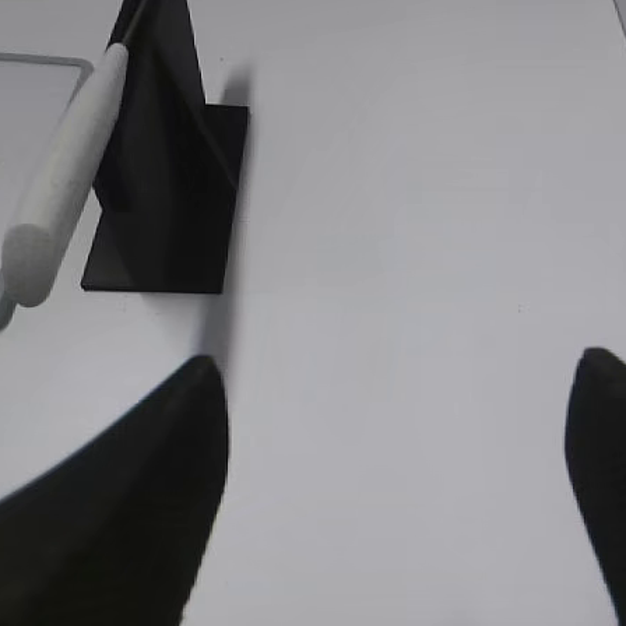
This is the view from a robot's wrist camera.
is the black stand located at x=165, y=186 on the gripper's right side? no
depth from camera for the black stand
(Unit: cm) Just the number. 37.9
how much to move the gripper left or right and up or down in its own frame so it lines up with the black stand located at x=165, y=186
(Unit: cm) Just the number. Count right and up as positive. (-12.5, -4.4)
